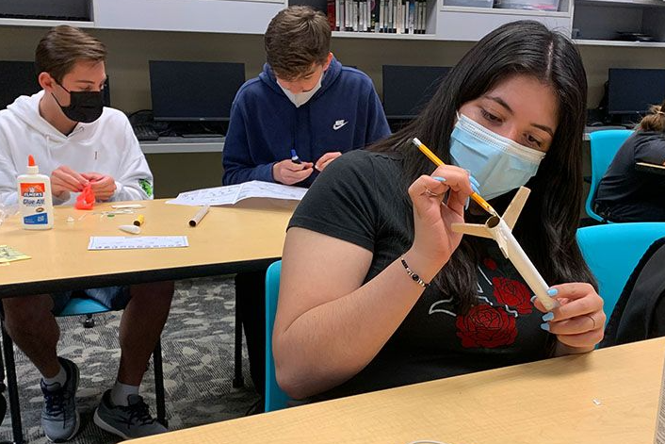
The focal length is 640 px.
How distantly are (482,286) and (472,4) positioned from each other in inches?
137

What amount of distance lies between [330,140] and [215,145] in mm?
1265

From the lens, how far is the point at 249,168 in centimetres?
237

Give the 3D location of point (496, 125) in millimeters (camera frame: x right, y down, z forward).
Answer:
(273, -159, 1071)

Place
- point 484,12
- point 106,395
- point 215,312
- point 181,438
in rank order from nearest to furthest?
point 181,438, point 106,395, point 215,312, point 484,12

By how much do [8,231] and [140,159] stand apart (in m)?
0.68

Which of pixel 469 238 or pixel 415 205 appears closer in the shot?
pixel 415 205

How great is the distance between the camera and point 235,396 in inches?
92.1

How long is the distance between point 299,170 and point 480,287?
113 centimetres

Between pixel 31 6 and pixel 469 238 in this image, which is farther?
pixel 31 6

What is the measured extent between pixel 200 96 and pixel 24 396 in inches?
79.2

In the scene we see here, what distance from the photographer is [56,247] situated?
5.32 feet

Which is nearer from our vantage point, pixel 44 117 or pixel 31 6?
pixel 44 117

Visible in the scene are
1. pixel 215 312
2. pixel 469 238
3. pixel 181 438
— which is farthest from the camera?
pixel 215 312

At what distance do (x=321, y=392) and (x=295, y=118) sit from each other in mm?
1503

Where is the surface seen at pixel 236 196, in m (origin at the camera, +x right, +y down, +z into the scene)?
(-0.31, -0.08, 2.06)

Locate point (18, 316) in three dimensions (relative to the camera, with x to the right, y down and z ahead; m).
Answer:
(-0.93, 0.28, 1.88)

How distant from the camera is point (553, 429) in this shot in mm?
796

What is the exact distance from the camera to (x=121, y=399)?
203 cm

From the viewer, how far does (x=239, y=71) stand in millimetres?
3809

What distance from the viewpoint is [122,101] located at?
379 cm

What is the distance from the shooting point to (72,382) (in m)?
2.05

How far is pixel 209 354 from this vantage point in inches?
105
